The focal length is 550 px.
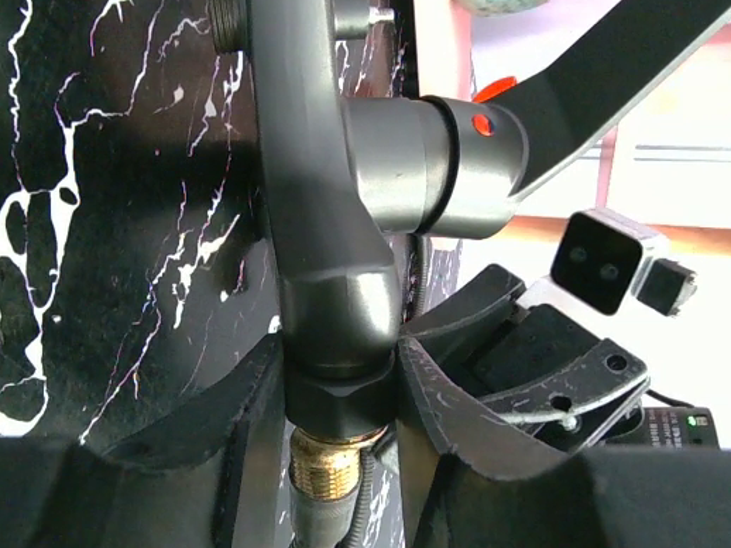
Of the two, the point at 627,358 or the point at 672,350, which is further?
the point at 672,350

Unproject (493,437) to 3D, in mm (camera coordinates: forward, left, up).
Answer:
(81, -19, -24)

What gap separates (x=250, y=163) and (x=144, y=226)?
7.9 centimetres

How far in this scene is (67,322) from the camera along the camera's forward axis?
16.8 centimetres

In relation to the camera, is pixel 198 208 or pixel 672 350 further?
pixel 672 350

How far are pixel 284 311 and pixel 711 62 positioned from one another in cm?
48.4

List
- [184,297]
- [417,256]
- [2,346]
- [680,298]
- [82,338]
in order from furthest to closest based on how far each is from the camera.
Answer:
1. [417,256]
2. [680,298]
3. [184,297]
4. [82,338]
5. [2,346]

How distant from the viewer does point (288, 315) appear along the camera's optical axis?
5.04 inches

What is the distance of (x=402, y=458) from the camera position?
12.9cm

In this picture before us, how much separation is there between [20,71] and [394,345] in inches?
4.91

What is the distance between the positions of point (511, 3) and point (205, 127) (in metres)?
0.365

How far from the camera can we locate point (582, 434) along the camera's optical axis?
21.7 centimetres

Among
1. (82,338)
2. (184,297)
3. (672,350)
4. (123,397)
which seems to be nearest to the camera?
(82,338)

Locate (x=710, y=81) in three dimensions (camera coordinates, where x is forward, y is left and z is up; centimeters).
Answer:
(46.3, -28.6, 16.0)

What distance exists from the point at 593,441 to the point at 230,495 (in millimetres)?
186

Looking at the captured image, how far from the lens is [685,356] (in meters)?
0.814

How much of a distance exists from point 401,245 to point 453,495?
1.534 feet

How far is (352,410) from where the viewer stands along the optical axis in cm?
13.3

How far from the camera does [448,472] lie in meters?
0.076

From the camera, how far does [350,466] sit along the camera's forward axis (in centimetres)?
15.6

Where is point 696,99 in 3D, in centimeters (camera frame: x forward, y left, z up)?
(47.4, -28.1, 14.8)

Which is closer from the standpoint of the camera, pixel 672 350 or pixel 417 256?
pixel 417 256

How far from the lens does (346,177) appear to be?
0.144 m
